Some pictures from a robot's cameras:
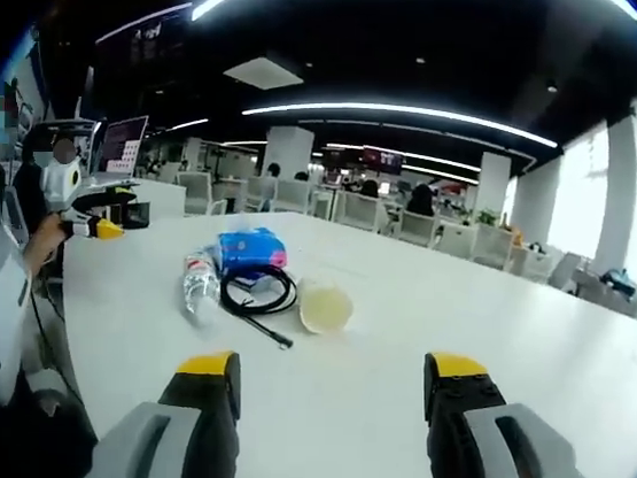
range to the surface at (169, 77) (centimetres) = 314.3
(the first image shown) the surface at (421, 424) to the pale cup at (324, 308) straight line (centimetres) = 19.9
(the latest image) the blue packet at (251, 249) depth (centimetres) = 46.1
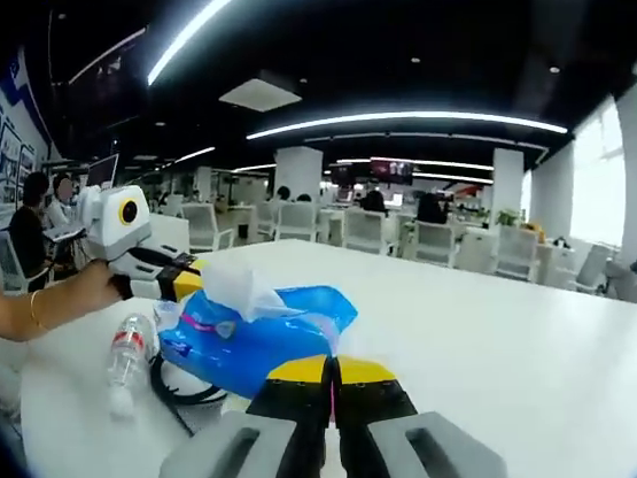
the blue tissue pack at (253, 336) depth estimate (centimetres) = 15.2
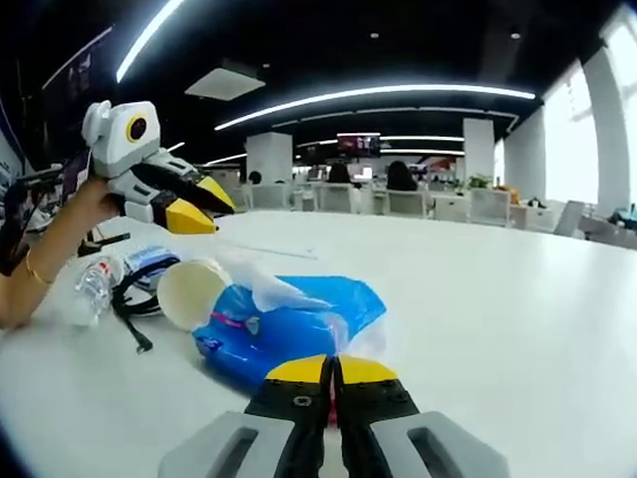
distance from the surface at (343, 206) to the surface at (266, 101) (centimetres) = 307.2
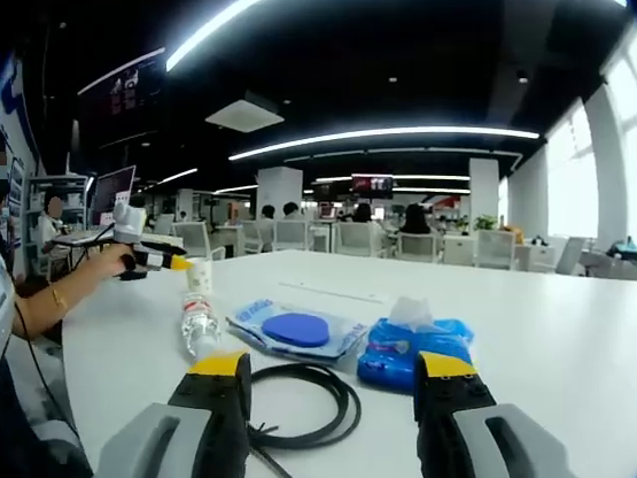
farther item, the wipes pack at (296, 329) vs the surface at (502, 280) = surface at (502, 280)
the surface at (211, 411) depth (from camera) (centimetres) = 6.0
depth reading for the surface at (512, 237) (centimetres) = 222.4
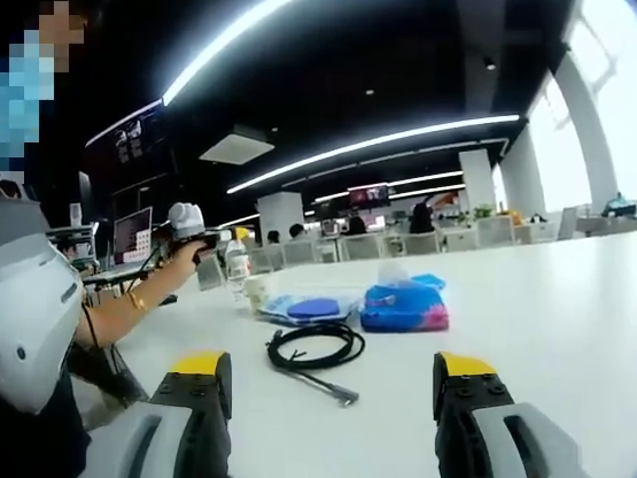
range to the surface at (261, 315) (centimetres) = 51.5
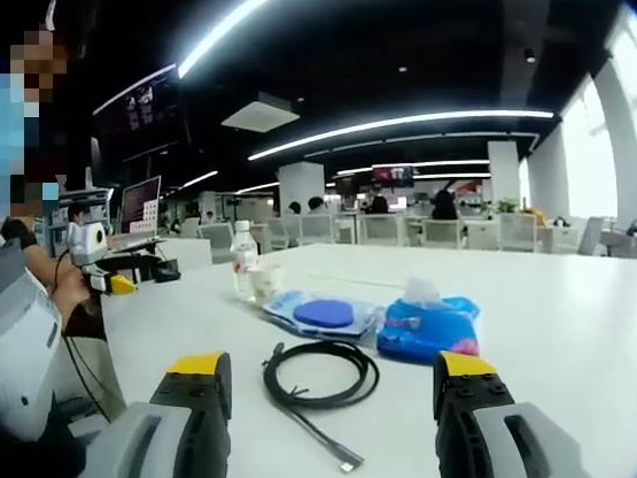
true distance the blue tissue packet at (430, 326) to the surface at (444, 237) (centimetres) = 266.7
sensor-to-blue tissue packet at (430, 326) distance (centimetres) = 27.5
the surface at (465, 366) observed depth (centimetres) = 8.0
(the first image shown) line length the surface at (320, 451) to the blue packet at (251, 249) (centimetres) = 37.6
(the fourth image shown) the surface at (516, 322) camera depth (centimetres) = 35.9
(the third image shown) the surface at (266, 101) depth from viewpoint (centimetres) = 403.3
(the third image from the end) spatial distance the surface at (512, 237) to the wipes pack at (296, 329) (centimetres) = 299.5
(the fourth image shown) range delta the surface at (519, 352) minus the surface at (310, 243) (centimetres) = -298.1
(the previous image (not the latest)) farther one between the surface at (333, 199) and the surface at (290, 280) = surface at (333, 199)
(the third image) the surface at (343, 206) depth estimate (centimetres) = 239.9
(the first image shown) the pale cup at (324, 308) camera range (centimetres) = 32.5
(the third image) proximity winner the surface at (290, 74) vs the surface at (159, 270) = surface at (159, 270)
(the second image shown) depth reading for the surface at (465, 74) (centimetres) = 206.0
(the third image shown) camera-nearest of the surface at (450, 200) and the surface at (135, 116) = surface at (135, 116)
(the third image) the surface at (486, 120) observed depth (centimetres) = 369.1
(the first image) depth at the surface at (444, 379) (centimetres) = 7.3
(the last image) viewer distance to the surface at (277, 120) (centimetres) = 369.2
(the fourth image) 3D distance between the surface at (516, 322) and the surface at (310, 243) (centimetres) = 292.2
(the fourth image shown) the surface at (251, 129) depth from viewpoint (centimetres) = 391.5
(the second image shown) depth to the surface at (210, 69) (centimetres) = 247.1
